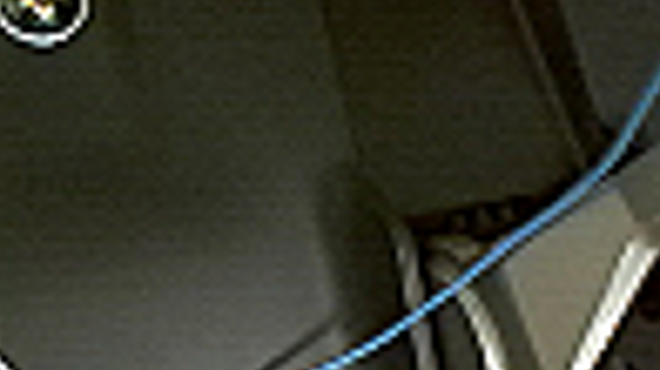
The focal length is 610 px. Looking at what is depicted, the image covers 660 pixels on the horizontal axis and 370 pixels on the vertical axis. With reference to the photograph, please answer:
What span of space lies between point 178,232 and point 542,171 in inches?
10.48

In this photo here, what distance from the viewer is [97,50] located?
0.35 metres

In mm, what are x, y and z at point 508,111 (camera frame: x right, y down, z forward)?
(134, -56, 459)

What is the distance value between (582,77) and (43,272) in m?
0.38

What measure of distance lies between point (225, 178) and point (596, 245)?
7.92 inches

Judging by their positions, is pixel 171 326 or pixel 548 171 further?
pixel 548 171

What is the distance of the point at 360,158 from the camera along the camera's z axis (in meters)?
0.38

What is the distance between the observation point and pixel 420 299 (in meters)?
0.33

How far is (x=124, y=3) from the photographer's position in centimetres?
36.1

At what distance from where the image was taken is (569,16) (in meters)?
0.46

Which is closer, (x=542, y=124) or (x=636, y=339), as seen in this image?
(x=636, y=339)

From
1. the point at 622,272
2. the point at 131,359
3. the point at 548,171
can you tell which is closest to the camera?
the point at 622,272

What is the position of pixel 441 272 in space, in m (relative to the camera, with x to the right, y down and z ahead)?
(0.058, 0.045, 0.323)

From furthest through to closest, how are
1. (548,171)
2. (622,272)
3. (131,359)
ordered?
1. (548,171)
2. (131,359)
3. (622,272)

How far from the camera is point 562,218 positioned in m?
0.28

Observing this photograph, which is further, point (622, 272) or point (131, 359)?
point (131, 359)

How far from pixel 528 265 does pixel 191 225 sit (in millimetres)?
184

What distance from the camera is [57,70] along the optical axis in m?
0.35

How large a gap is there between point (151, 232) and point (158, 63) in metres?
0.10

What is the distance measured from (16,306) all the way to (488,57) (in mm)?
361

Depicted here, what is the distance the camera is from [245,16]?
37.7 centimetres

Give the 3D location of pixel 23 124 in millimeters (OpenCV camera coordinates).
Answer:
(-173, -34, 339)

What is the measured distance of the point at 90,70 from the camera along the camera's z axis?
13.85 inches
